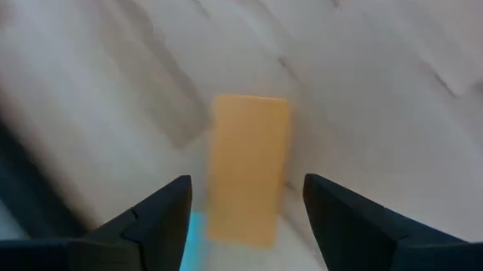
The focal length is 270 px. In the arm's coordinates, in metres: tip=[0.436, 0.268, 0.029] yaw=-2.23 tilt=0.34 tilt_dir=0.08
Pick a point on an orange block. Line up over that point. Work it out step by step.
Orange block: at (246, 166)
Where the gripper would land: (247, 187)
Gap right in the image: about 0.000 m
Gap up in the image: about 0.009 m
Image right, in the arm's axes = (cos(yaw), sin(yaw)) = (cos(-2.23), sin(-2.23)) = (-0.612, -0.790)
Image up, in the arm's axes = (-sin(yaw), cos(yaw)) = (0.790, -0.612)
Move = gap right * image right + gap up * image up = 0.000 * (-0.612, -0.790) + 0.009 * (0.790, -0.612) = (0.007, -0.006) m
New position = tip + move = (0.436, 0.268) + (0.007, -0.006) = (0.443, 0.262) m
Length of the move = sqrt(0.007^2 + (-0.006)^2) = 0.009 m
Lined up before moving (within 0.02 m)? 0.009 < 0.02, so yes
